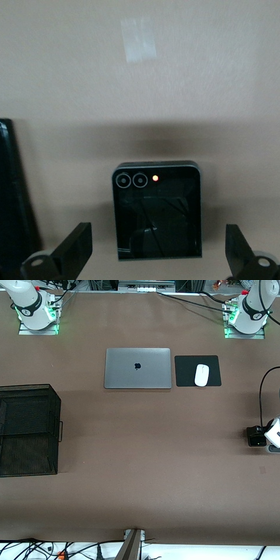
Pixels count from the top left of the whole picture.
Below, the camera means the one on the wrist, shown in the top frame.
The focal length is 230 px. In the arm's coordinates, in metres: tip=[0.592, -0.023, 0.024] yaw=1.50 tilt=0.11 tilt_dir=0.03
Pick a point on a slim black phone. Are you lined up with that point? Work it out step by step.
Slim black phone: pixel (4, 193)
Going straight down, the gripper lands at: (160, 217)
Gap right in the picture ≈ -0.127 m
Gap up in the picture ≈ 0.019 m
Picture right, in the arm's axes = (cos(yaw), sin(yaw)) = (cos(1.50), sin(1.50)) = (0.071, 0.997)
Picture up, in the arm's axes = (-sin(yaw), cos(yaw)) = (-0.997, 0.071)
Move = gap right * picture right + gap up * picture up = -0.127 * (0.071, 0.997) + 0.019 * (-0.997, 0.071) = (-0.028, -0.125) m
Target = tip + move = (0.592, -0.023) + (-0.028, -0.125) = (0.564, -0.148) m
Length of the move = sqrt((-0.028)^2 + (-0.125)^2) = 0.128 m
Lined up (within 0.02 m)? 0.128 >= 0.02, so no
